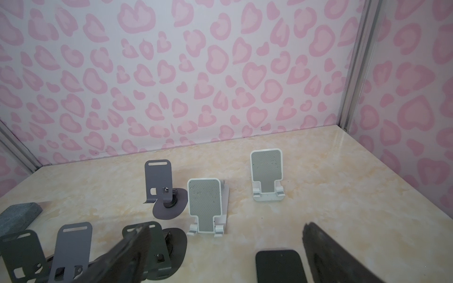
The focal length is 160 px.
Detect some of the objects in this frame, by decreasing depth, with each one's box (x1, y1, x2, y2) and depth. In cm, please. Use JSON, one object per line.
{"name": "dark gray phone stand", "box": [144, 160, 188, 220], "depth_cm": 37.8}
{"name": "white phone stand", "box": [250, 149, 285, 201], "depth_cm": 33.4}
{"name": "white phone stand", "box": [187, 178, 229, 237], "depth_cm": 29.5}
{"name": "dark gray phone stand", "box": [122, 221, 187, 280], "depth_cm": 24.7}
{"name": "black smartphone", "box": [255, 250, 307, 283], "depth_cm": 24.4}
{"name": "dark gray phone stand", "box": [48, 222, 92, 283], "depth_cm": 23.0}

